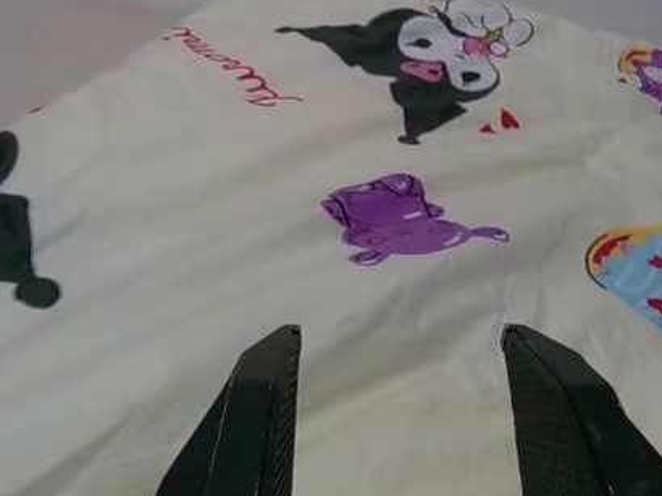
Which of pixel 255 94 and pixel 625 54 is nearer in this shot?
pixel 255 94

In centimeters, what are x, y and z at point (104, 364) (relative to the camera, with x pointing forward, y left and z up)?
(27.4, 9.5, -4.8)

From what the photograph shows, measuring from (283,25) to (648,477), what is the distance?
622 mm

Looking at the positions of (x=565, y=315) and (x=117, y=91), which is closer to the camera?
(x=565, y=315)

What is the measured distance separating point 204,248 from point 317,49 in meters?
0.320

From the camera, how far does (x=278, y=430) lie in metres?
0.082

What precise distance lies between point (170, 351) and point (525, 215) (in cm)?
26.3

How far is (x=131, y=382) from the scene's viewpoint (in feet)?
0.876

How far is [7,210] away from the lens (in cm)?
35.2

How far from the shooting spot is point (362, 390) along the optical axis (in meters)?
0.287

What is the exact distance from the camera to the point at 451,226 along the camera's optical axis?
16.19 inches

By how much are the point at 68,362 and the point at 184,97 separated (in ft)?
0.914

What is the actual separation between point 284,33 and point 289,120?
0.532 feet

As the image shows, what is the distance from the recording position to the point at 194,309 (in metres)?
0.311

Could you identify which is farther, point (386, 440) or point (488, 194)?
point (488, 194)

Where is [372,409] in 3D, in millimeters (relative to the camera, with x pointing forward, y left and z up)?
(279, -18, -69)

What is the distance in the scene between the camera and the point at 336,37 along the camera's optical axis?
63.1 cm

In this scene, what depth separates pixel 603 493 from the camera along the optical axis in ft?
0.235

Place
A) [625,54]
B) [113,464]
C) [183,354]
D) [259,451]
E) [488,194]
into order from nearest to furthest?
[259,451] < [113,464] < [183,354] < [488,194] < [625,54]

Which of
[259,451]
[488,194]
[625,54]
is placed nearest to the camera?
[259,451]

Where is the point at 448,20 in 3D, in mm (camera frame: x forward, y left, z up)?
(670, -119, 231)

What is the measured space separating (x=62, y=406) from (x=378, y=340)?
0.464 feet

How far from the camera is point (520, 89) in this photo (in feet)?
2.002
